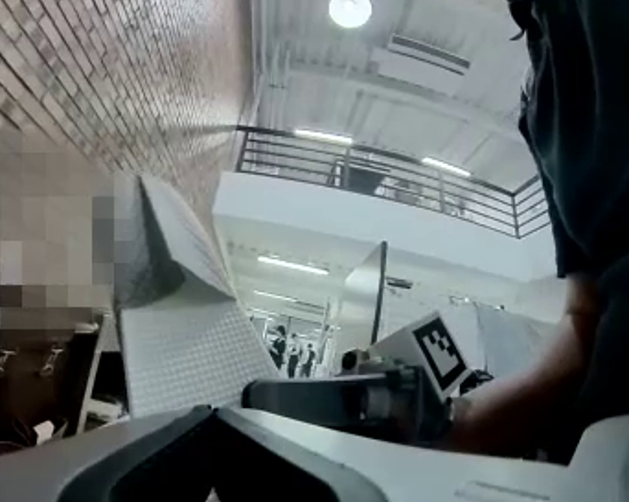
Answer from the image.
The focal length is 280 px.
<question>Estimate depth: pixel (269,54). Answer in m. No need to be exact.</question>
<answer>~4.4m</answer>
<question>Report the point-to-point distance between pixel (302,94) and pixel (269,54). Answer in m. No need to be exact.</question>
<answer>~0.9m</answer>
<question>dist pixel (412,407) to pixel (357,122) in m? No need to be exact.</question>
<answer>~5.6m</answer>
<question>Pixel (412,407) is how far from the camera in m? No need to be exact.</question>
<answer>~0.2m</answer>
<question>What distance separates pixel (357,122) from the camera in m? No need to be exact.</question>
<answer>~5.2m</answer>
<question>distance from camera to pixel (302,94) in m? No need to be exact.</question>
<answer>~4.9m</answer>
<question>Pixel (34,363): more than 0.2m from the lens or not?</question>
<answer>yes</answer>
